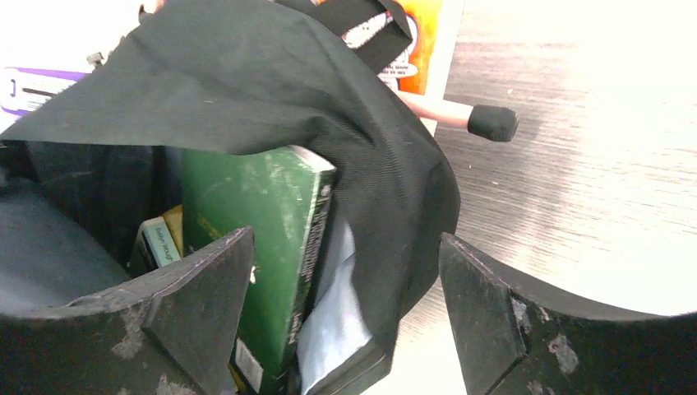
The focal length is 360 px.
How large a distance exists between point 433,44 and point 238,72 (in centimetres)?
13.7

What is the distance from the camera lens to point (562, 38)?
226mm

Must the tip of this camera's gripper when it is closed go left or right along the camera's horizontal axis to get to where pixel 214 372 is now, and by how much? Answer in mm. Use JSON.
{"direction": "left", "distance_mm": 39}

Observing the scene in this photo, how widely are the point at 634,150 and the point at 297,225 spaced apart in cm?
19.9

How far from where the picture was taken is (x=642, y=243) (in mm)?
201

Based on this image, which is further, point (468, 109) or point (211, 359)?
point (468, 109)

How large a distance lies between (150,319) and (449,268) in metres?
0.097

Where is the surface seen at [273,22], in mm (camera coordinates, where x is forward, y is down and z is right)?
(191, -95, -42)

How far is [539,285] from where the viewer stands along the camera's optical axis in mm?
89

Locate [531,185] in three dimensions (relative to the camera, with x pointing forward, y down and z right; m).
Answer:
(0.235, -0.009, 0.120)

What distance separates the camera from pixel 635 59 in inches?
8.05

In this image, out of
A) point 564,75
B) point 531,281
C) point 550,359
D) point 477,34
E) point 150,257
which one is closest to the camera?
point 550,359

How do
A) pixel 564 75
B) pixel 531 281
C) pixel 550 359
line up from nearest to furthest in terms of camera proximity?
pixel 550 359
pixel 531 281
pixel 564 75

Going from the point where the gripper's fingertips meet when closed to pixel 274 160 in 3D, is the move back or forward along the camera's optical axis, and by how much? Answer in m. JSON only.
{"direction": "forward", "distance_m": 0.050}

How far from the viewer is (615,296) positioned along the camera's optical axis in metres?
0.208

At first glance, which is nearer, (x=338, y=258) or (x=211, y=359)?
(x=211, y=359)

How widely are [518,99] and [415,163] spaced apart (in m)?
0.128

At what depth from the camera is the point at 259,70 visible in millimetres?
189

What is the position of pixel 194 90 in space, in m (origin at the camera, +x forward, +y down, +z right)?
(0.193, -0.059, -0.085)

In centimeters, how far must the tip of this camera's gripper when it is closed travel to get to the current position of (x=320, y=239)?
5.7

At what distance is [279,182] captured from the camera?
0.661 feet

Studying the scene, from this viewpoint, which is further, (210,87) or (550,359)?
(210,87)

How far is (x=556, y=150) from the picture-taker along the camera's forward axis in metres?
0.227

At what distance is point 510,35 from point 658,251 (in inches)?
6.38

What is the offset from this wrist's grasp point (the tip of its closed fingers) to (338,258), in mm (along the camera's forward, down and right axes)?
(48, 16, -4)

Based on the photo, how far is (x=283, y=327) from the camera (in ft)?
0.772

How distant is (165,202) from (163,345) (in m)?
0.320
